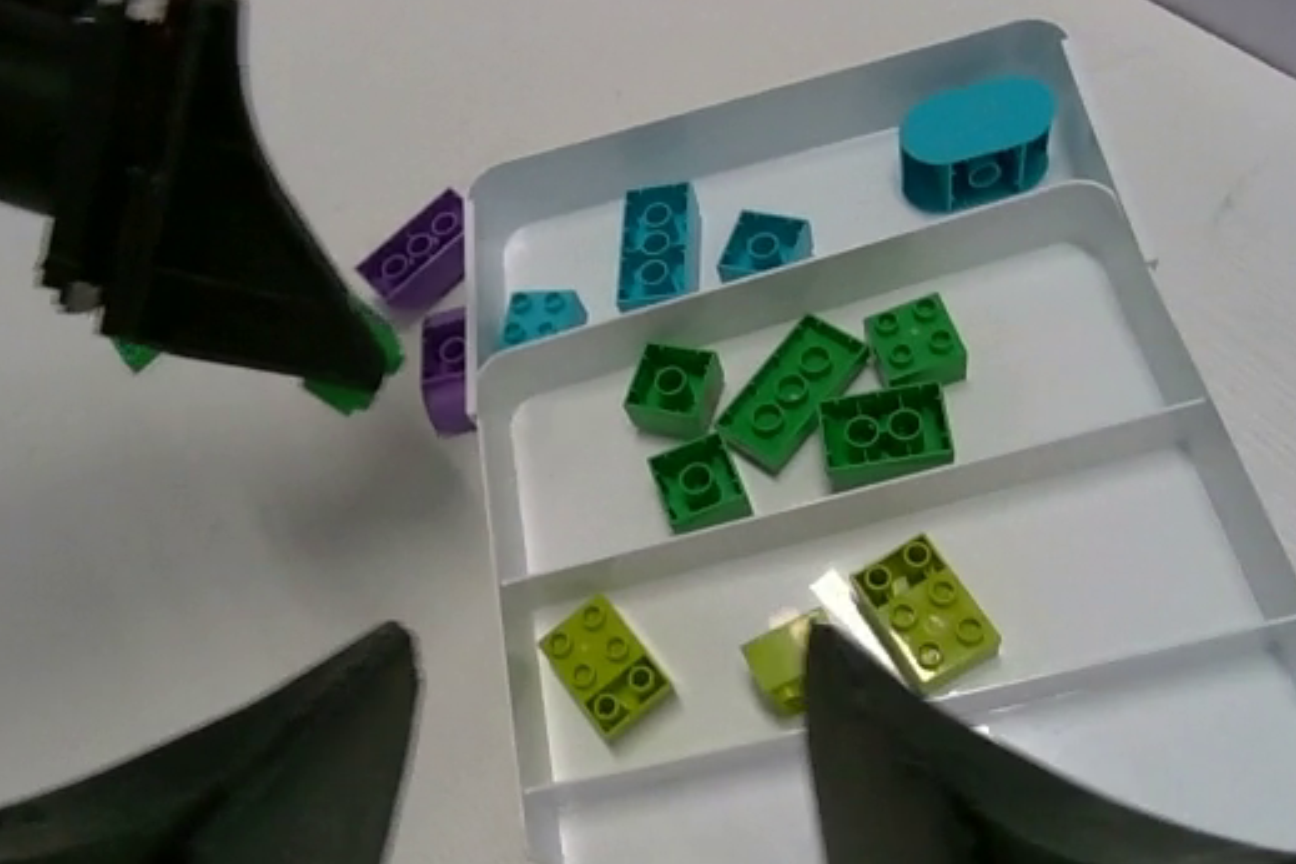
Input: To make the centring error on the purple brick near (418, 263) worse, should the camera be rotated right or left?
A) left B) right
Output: B) right
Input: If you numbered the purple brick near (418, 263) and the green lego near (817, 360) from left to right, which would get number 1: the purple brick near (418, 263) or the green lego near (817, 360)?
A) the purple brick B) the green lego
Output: A) the purple brick
